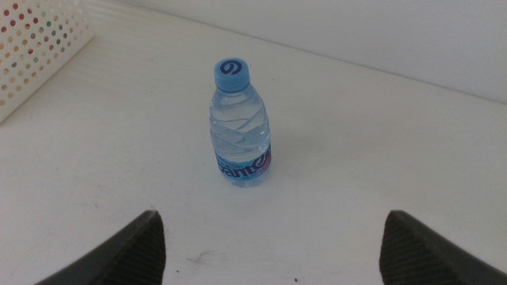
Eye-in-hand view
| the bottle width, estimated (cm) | 5.9 |
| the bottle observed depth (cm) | 33.5 |
